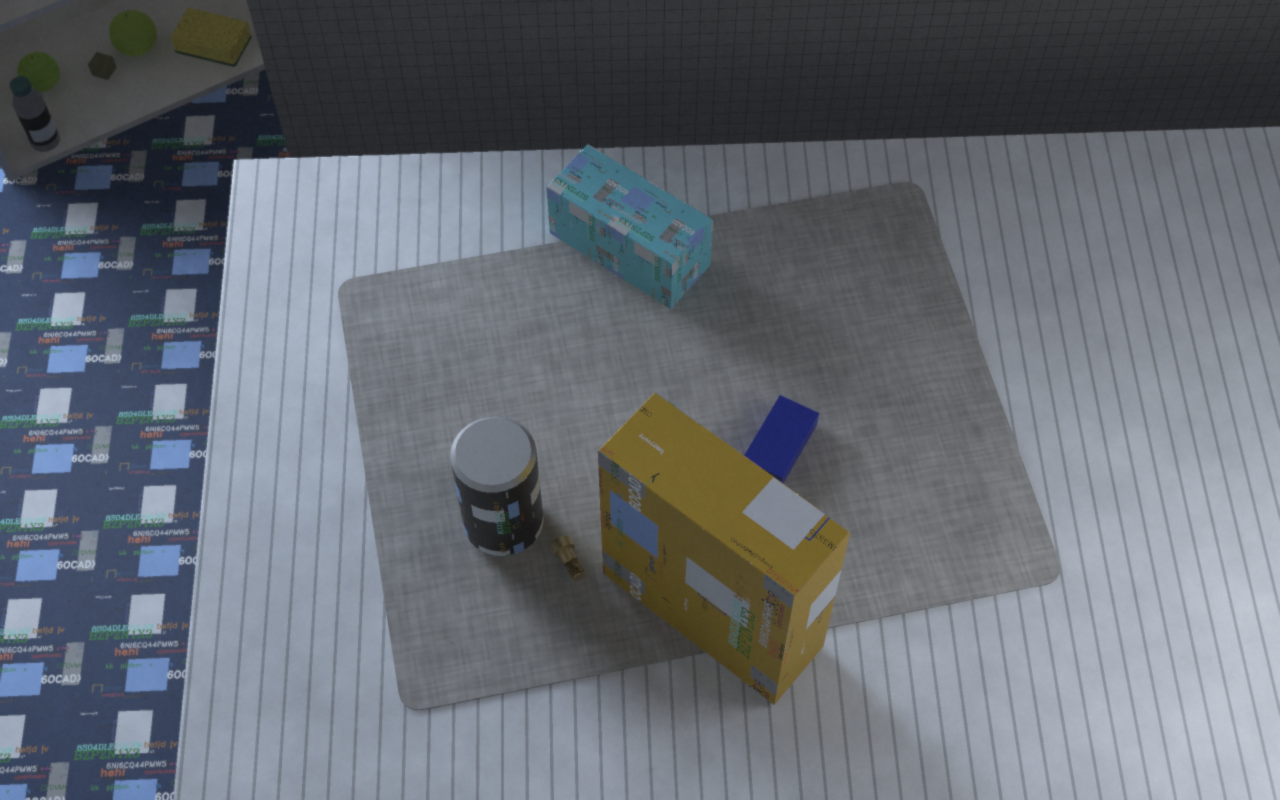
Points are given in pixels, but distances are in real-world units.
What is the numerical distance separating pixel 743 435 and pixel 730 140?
0.611 metres

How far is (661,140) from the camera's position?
201.1 cm

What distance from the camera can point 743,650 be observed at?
133.8 cm

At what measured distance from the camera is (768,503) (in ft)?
4.048

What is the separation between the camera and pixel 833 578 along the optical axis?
4.174 ft

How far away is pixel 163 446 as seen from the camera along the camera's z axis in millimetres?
2530

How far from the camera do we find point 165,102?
2.832 metres

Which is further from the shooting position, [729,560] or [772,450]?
[772,450]

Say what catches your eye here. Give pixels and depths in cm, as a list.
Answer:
- can (498,485): 133.9 cm
- block (782,437): 147.6 cm

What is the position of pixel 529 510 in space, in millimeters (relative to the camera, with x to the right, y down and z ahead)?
(-87, 87, 1393)

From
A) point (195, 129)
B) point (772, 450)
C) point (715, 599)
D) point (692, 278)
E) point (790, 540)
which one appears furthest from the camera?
point (195, 129)

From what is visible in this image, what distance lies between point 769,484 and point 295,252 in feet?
1.871

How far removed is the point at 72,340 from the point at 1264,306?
5.733 feet

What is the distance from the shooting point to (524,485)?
135.3 centimetres

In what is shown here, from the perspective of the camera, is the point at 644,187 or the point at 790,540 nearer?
the point at 790,540

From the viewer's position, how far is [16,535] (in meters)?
2.459

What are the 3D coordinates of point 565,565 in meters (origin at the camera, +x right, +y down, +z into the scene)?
(-0.060, 0.134, 1.427)

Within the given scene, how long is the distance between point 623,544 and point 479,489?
118 millimetres
